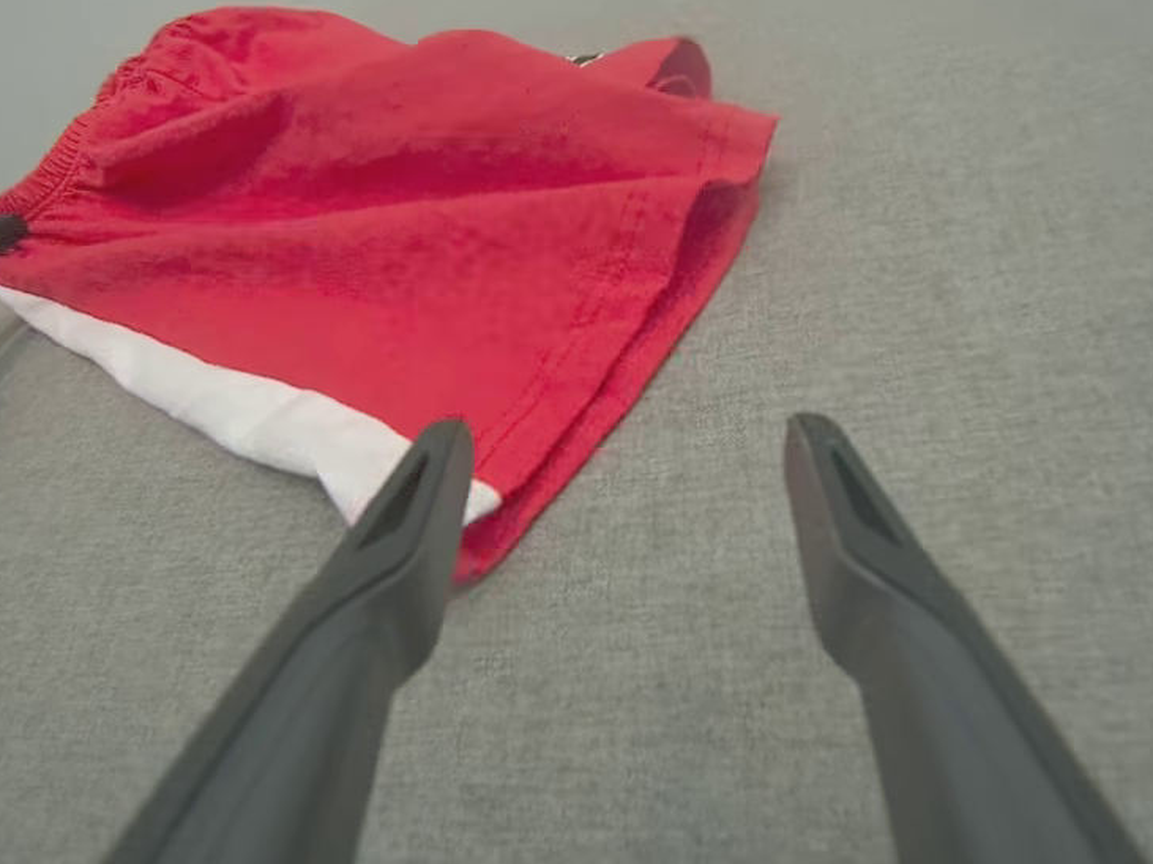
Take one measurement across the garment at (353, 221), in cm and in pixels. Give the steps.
Real span: about 13.5 cm
Edges: (212, 435), (480, 32)
Span in the image = sqrt((480 - 212)^2 + (435 - 32)^2) = 484 px
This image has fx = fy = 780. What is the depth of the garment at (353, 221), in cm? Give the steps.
Distance from the camera = focal length * real span / span in the image = 780 * 13.5 / 484 = 21.8 cm
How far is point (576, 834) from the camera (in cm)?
12.2
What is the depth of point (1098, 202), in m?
0.171
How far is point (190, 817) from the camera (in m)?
0.054
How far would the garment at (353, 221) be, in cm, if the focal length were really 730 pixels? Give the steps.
Distance from the camera = focal length * real span / span in the image = 730 * 13.5 / 484 = 20.4 cm
